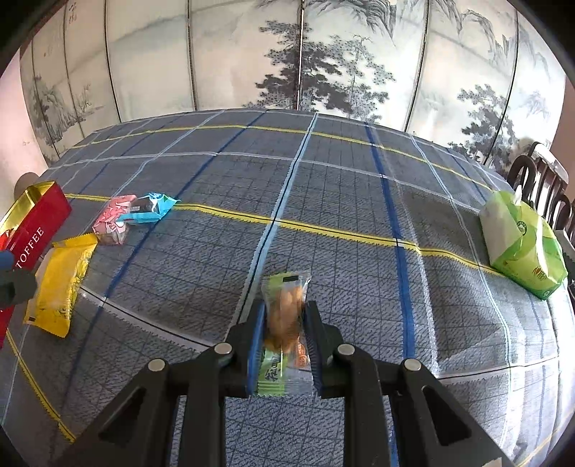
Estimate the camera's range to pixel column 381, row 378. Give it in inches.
2.4
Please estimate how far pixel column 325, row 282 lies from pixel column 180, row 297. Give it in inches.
3.8
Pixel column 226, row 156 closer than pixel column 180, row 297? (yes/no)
no
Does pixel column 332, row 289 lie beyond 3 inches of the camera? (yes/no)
yes
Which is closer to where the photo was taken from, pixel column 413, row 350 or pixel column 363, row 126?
pixel column 413, row 350
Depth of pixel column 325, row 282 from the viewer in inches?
5.6
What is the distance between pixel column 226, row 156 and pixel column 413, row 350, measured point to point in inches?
10.8
